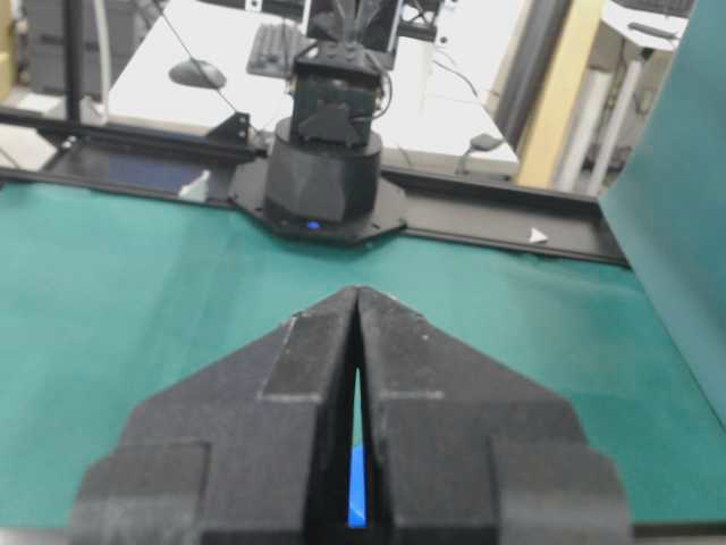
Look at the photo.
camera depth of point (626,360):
63.4 centimetres
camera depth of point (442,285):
70.0 centimetres
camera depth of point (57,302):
59.2 centimetres
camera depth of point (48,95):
271.2 centimetres
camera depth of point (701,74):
63.8 centimetres
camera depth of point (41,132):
85.9 centimetres
